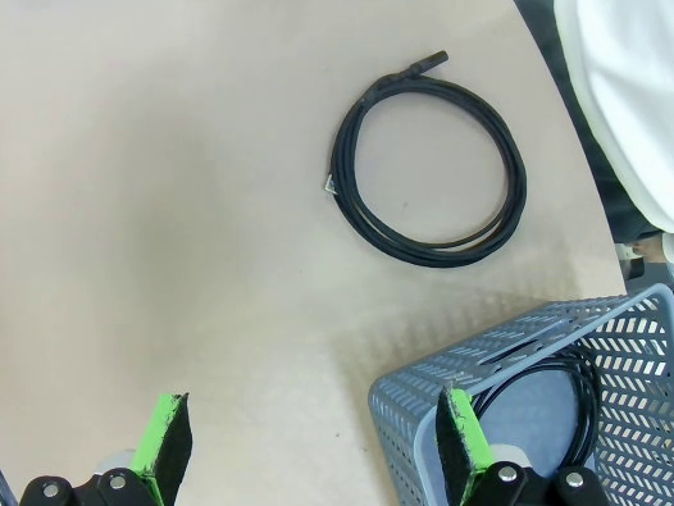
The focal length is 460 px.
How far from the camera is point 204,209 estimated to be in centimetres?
33.0

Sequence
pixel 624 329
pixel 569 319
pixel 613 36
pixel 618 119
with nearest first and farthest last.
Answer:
1. pixel 569 319
2. pixel 624 329
3. pixel 613 36
4. pixel 618 119

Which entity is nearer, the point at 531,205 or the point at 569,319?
the point at 569,319

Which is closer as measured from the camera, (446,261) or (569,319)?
(569,319)

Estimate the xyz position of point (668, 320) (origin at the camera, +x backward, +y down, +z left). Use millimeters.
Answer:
(-275, 46, -243)

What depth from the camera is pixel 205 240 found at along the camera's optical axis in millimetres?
329

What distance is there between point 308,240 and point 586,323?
8.06 inches

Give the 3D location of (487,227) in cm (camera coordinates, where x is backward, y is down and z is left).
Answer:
(-36.9, -2.2, -12.5)

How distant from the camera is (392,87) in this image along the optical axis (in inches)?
14.08

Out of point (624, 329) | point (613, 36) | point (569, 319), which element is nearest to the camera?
point (569, 319)

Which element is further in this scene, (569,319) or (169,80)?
(169,80)

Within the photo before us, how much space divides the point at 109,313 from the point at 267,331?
11.9cm

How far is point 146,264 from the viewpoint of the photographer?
31.8 cm

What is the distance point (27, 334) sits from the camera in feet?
0.962

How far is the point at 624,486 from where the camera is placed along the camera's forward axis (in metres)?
0.343

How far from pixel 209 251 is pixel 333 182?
0.105 meters

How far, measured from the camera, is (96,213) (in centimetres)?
31.2

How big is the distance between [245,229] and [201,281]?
0.049 metres

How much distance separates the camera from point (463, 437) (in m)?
0.105

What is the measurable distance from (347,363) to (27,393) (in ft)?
0.835

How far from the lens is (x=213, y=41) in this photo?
34.0 cm

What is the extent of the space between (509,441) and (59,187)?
1.407 ft

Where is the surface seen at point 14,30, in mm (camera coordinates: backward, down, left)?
(-303, -202, 281)
